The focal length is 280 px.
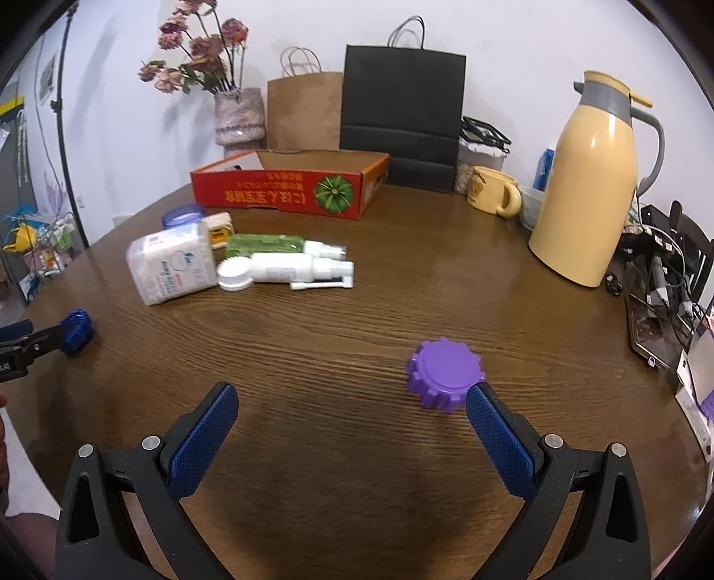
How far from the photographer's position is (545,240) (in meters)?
0.311

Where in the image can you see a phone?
[649,330]

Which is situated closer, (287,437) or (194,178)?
(287,437)

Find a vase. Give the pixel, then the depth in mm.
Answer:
[237, 116], 495 mm

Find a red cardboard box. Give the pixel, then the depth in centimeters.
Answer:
(290,190), 37.4 centimeters

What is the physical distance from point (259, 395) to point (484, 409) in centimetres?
13.5

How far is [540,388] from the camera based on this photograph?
16.9cm

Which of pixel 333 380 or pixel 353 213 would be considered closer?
pixel 333 380

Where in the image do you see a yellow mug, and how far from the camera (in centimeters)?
(493, 191), 43.3 centimeters

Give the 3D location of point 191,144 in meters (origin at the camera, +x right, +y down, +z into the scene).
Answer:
(-0.521, -0.509, 0.662)

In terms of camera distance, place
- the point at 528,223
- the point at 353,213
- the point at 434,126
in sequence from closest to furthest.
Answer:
the point at 353,213 < the point at 528,223 < the point at 434,126

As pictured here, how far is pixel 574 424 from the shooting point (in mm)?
140

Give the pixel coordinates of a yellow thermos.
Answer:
(589, 183)

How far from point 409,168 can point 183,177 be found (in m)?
0.751

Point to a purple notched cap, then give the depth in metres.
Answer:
(444, 374), 0.162 metres

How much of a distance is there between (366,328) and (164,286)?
0.191 m

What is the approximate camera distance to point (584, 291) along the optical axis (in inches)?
10.90

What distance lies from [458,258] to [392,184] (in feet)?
1.027

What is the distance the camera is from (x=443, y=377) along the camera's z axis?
160 millimetres

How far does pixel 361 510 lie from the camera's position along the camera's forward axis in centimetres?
11.2

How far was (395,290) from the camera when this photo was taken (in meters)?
0.256

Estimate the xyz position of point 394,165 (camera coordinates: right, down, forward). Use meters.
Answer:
(0.087, -0.290, 0.523)

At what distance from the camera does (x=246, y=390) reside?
0.167 meters
